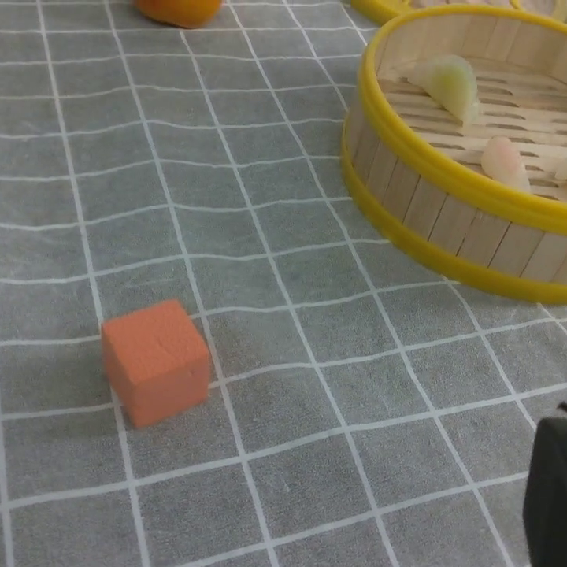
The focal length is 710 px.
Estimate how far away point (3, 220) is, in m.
0.382
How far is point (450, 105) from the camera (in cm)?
46.9
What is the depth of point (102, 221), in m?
0.396
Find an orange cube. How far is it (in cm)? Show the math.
Position in the image: (155, 351)
Edge pixels: (135, 312), (178, 411)
Apparent span = sqrt((178 - 135)^2 + (411 - 312)^2) = 108 px
True span: about 5.0 cm
Distance = focal length * true span / apparent span = 710 * 5.0 / 108 = 32.9 cm
